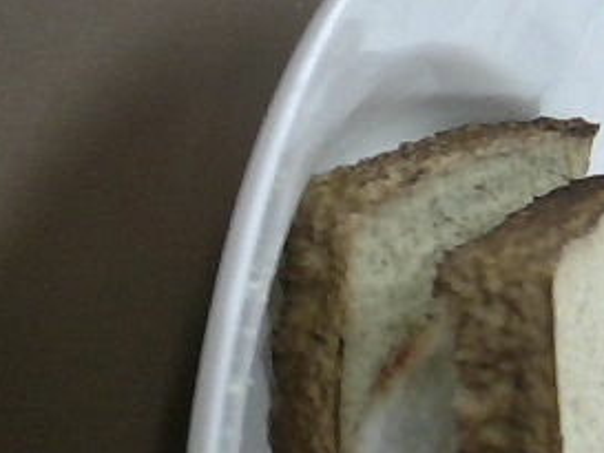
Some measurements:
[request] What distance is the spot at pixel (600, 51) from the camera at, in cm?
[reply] 25.0
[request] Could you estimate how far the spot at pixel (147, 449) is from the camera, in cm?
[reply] 16.1
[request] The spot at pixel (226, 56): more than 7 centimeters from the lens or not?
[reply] yes
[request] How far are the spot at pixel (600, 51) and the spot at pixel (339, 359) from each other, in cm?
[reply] 13.0
